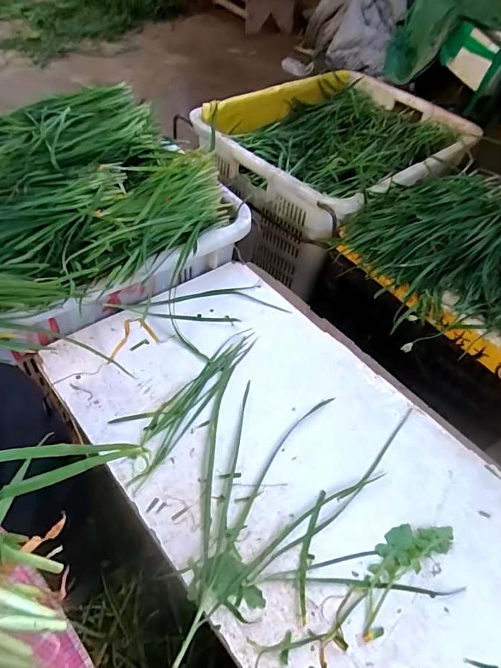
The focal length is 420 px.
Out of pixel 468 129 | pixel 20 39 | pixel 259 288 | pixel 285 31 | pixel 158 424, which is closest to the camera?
pixel 158 424

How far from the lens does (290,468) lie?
1.699ft

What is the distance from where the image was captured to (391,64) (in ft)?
6.661

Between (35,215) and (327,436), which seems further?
(35,215)

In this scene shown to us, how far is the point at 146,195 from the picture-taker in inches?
26.48

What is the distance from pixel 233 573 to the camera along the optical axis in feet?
1.418

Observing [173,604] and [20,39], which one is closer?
[173,604]

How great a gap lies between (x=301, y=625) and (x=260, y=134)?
0.922 meters

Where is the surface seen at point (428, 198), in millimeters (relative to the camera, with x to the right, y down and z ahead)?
(350, -266, 842)

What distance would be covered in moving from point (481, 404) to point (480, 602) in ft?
1.435

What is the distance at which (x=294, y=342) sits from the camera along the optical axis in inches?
25.43

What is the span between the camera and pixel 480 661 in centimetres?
40.9

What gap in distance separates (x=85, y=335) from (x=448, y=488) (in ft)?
1.726

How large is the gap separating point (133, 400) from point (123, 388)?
0.076 feet

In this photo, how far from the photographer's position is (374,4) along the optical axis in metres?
1.986

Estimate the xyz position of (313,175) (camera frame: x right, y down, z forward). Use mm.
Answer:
(139, -348, 940)

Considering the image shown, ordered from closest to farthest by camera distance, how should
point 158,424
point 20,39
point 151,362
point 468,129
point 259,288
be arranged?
point 158,424
point 151,362
point 259,288
point 468,129
point 20,39

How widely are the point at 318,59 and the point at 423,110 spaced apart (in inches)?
50.85

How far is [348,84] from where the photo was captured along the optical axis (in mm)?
1231

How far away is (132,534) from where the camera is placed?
0.671 m

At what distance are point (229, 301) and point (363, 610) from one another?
1.480 feet

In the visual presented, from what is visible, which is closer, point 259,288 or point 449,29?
point 259,288

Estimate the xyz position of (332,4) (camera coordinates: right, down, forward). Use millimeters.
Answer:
(398, -1591, 2088)
